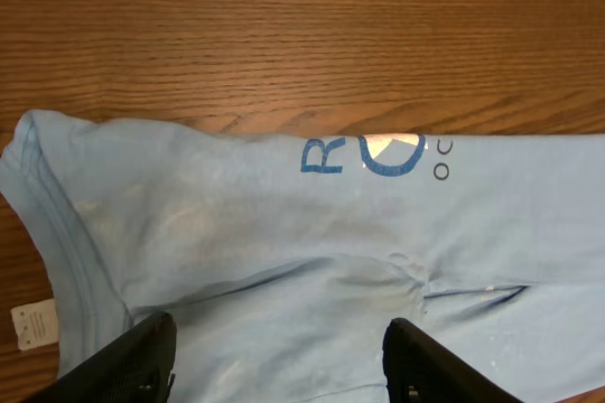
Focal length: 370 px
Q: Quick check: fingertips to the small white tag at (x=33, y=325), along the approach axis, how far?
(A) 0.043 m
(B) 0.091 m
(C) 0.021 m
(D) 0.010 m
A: B
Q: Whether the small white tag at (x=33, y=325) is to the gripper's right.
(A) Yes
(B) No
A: B
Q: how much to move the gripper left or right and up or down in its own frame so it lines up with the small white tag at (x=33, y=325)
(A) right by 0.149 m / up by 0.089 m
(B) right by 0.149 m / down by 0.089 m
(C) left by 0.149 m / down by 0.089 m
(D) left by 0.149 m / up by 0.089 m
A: C
